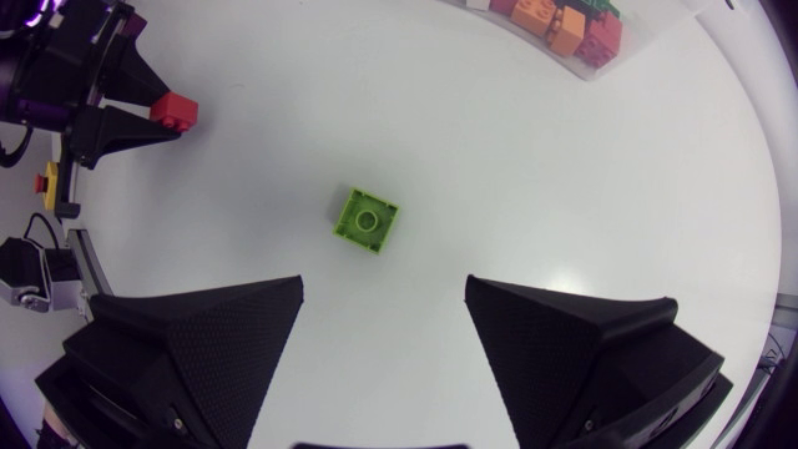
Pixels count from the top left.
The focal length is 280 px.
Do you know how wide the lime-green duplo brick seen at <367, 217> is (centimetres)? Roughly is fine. 3 centimetres.
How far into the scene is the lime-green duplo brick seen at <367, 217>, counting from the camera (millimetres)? 175 millimetres.
